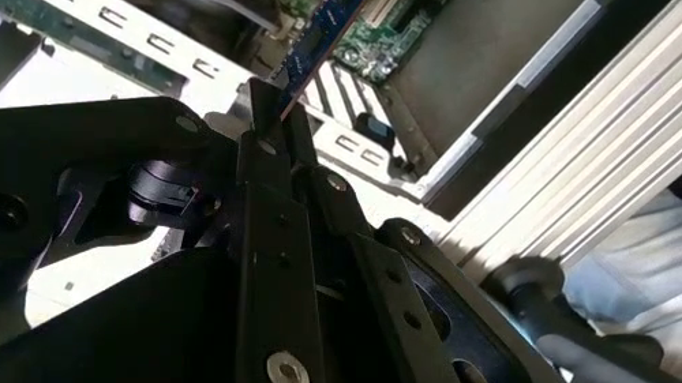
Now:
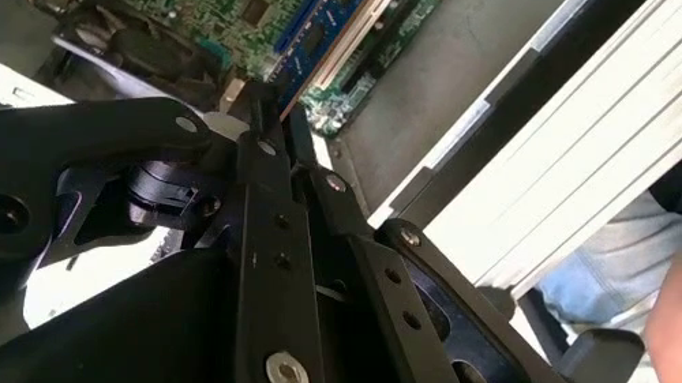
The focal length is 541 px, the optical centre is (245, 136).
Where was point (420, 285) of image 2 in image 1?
on the gripper
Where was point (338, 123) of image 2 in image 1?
[388, 68]
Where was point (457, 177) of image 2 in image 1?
[554, 97]
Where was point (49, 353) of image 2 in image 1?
on the gripper
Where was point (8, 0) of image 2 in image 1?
out of view
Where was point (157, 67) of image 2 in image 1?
out of view
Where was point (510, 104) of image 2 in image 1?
[624, 6]
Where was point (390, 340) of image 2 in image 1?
on the gripper
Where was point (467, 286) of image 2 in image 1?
on the gripper
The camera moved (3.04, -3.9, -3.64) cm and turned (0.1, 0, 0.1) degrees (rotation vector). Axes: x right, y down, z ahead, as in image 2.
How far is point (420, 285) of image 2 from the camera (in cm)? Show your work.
Match in image 1: it moves with the camera, so can't triangulate
Estimated depth: about 10.7 cm
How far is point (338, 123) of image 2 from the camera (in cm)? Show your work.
Match in image 1: (388, 68)
Lens distortion: small
With the camera's turn undone = (388, 68) rotated by (-0.1, 0, -0.1) degrees = (388, 69)
Shift in y = 69 - 123 = -54 px
Pixels from centre = 69 - 136 = -67 px
Depth = (focal length * move down - pixels from centre * move ahead) / shift = (541 * (-3.9) - (-67) * (-3.64)) / (-54) = (-2109.9 - 243.88) / (-54) = -2353.78 / (-54) = 43.6 cm
